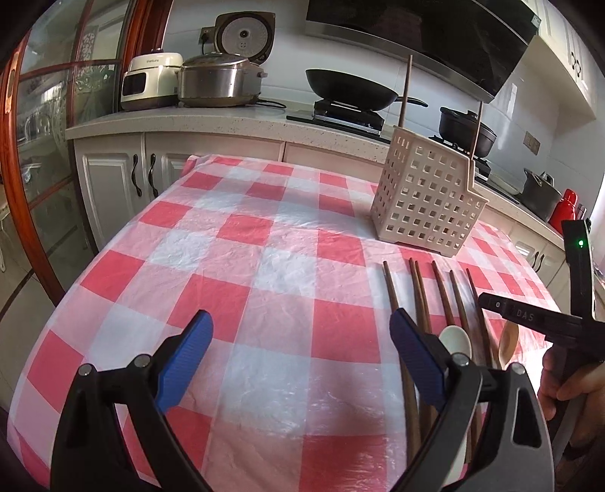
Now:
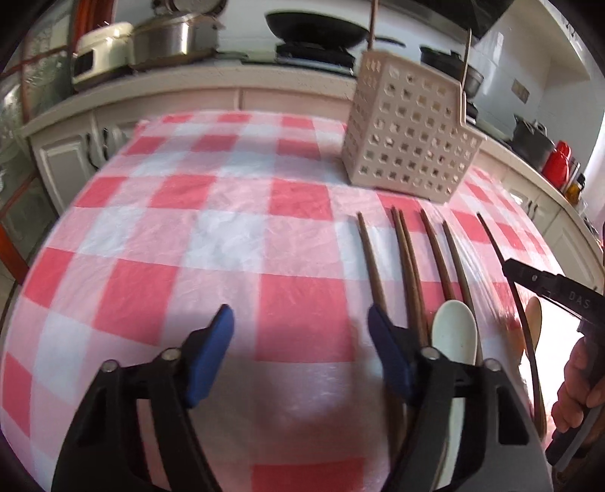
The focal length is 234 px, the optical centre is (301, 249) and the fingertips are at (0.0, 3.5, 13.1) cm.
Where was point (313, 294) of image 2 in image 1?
[352, 316]
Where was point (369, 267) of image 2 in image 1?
[391, 301]
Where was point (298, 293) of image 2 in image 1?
[341, 314]
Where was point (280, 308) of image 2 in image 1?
[329, 323]
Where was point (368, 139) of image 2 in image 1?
[395, 204]
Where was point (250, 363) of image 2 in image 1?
[308, 359]
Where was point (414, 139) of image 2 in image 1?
[430, 204]
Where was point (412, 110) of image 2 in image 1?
[430, 181]
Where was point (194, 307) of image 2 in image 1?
[264, 318]
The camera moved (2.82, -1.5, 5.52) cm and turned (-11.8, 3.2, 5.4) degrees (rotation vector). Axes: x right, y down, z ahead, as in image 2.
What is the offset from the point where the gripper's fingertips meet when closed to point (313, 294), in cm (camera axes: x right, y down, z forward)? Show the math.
Same point in image 1: (352, 316)
Lens distortion: too large to triangulate
Depth ~ 14.6 cm
Right of the camera = (x - centre x) * depth / focal length = (313 - 301) * 14.6 / 234 = 0.7 cm
Down from the camera = (y - centre y) * depth / focal length = (294 - 249) * 14.6 / 234 = 2.8 cm
Offset = (right, down, depth) - fingertips = (0.7, 2.8, 14.6) - (0.0, 3.5, 13.1) = (0.7, -0.7, 1.5) cm
Would the fingertips close on that exact spot? no
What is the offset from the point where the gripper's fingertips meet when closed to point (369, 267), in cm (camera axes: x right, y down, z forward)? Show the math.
Same point in image 1: (391, 301)
Lens distortion: too large to triangulate
Depth ~ 16.5 cm
Right of the camera ~ 5.0 cm
Down from the camera ~ 1.3 cm
Offset = (right, down, depth) - fingertips = (5.0, 1.3, 16.5) - (0.0, 3.5, 13.1) = (5.0, -2.2, 3.4) cm
Would the fingertips close on that exact spot? no
